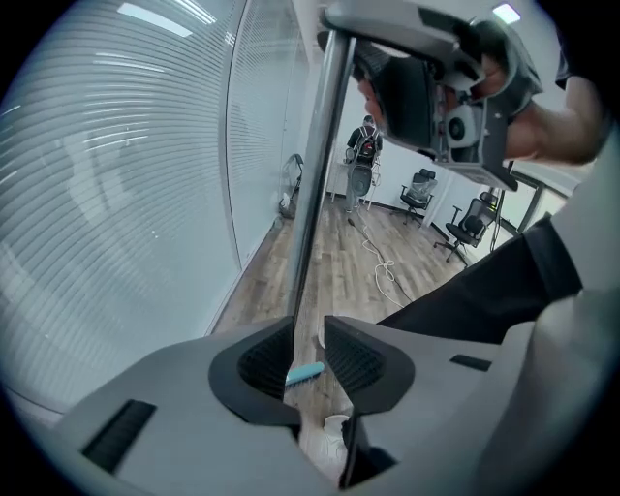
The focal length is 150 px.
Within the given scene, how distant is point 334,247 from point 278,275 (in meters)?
0.675

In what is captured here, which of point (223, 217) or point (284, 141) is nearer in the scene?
point (223, 217)

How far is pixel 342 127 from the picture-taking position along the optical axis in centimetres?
219.3

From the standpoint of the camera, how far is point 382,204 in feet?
9.917

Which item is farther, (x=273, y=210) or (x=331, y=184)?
(x=331, y=184)

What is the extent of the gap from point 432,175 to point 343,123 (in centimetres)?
207.3

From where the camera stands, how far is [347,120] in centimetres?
211.4

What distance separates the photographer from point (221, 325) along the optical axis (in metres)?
0.704

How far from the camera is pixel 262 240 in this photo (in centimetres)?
139.2

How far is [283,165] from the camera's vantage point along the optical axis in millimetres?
1661

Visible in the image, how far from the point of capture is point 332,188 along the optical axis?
112.91 inches

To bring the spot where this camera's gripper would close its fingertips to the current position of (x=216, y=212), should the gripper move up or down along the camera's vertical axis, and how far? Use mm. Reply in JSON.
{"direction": "up", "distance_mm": 229}

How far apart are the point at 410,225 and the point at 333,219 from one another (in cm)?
168.9

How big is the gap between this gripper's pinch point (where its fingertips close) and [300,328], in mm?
801

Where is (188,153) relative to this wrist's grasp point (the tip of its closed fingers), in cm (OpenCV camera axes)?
(-45.7, -39.6, 27.6)

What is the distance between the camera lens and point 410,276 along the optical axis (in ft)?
4.265

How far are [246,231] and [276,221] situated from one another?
0.678 m

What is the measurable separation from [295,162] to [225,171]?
79.37 inches

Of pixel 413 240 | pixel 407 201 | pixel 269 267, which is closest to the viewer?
pixel 269 267

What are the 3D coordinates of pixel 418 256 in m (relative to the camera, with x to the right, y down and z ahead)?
(1.383, 0.124, 1.643)

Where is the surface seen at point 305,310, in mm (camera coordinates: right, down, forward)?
(-34, 408, 886)

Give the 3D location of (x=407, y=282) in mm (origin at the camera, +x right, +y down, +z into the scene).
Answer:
(915, 340, 1222)

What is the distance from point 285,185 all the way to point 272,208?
1.844ft

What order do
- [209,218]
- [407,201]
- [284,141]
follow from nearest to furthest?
1. [209,218]
2. [284,141]
3. [407,201]

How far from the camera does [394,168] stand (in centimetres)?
254.1

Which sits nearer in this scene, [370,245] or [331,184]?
[370,245]

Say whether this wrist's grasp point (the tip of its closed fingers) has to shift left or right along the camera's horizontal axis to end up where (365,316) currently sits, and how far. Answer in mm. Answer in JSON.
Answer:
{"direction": "right", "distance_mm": 362}
